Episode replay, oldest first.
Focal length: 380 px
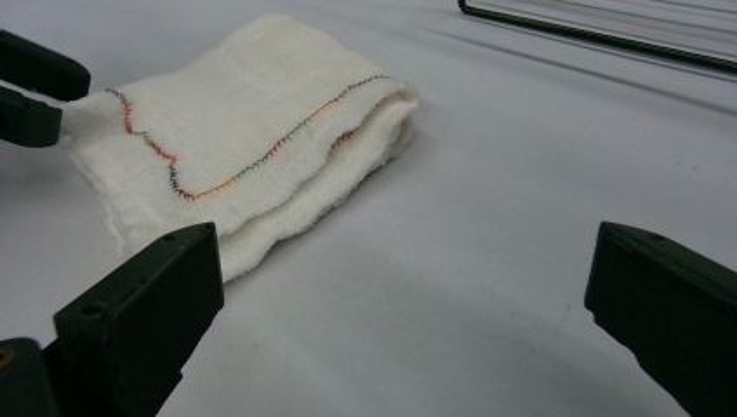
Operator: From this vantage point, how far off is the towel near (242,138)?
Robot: 0.176 m
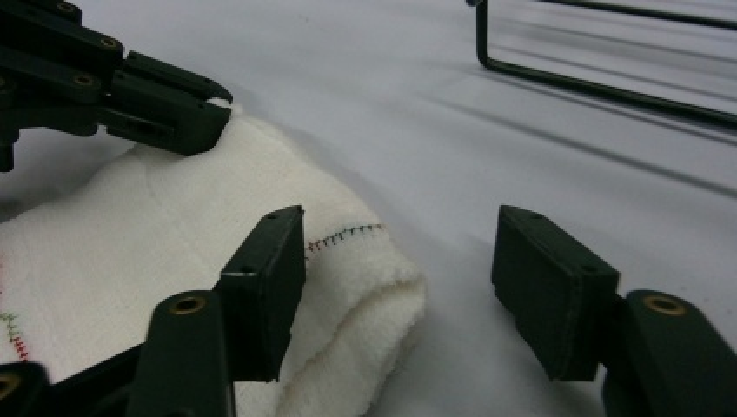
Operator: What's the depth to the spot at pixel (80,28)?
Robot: 0.138 m
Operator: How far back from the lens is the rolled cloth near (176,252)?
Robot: 0.123 m
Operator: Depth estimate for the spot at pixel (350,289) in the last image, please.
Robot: 0.098 m
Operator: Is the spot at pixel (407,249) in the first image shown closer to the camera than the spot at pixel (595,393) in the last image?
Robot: no
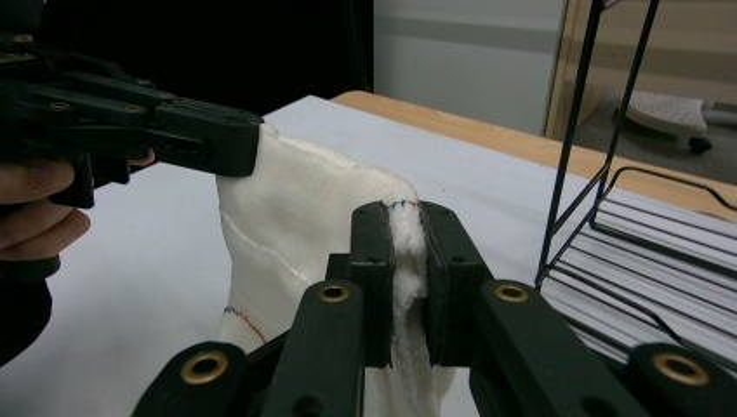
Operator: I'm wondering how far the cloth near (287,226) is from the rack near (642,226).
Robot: 0.307 m
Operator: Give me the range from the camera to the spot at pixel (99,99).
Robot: 0.143 m
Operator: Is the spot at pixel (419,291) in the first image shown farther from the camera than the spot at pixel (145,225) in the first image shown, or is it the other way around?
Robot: the spot at pixel (145,225) in the first image shown
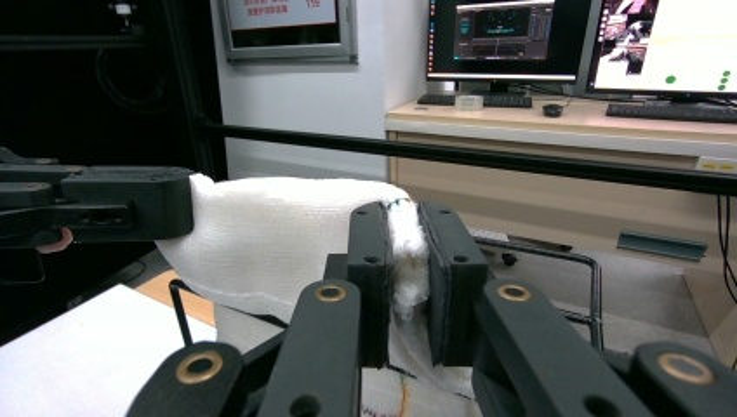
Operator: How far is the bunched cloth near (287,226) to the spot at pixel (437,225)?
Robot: 0.063 m
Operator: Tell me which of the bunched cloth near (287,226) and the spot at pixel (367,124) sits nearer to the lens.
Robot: the bunched cloth near (287,226)
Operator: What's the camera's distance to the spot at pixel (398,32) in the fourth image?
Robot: 1.380 m
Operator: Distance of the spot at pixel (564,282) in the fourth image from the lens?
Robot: 1.627 m
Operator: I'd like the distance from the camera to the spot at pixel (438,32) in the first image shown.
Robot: 0.224 m
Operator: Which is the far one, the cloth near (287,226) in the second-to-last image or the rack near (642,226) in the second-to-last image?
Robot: the rack
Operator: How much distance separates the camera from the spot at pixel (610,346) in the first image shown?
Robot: 0.116 m
